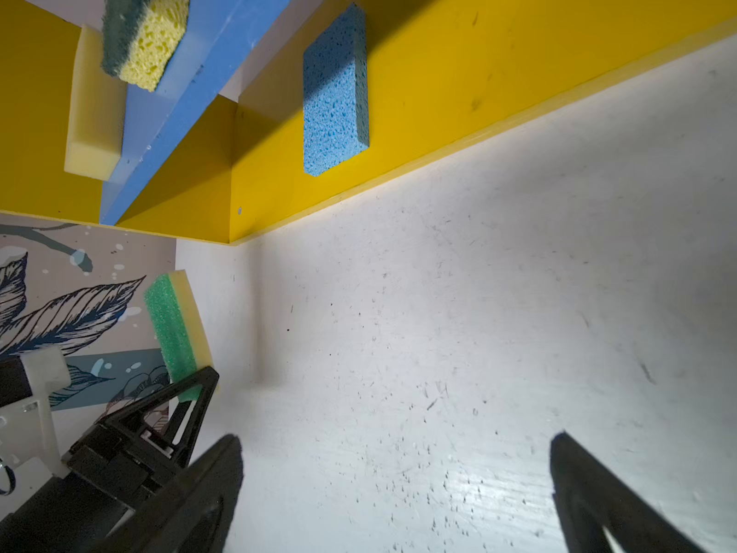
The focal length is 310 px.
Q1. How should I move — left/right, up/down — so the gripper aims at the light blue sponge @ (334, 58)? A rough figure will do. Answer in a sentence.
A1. For a straight-on approach to the light blue sponge @ (334, 58), shift the end effector 0.06 meters to the left and 0.12 meters up.

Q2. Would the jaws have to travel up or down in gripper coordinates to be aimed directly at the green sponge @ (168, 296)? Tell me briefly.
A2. Go down.

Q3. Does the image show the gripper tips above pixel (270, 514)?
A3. Yes.

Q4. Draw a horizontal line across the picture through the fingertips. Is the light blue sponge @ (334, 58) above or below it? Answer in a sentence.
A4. In the picture, the light blue sponge @ (334, 58) is above the fingertips.

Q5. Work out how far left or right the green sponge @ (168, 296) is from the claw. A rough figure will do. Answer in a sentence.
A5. Centering the tool tip on the green sponge @ (168, 296) calls for a sideways translation of 0.21 meters to the left.

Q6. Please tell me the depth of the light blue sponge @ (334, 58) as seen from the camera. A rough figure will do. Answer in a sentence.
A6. The range from the camera to the light blue sponge @ (334, 58) is 0.27 meters.

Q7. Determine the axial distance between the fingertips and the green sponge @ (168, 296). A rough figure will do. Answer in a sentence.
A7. Along the gripper's pointing direction, the green sponge @ (168, 296) lies ahead of the fingertips by 0.18 meters.

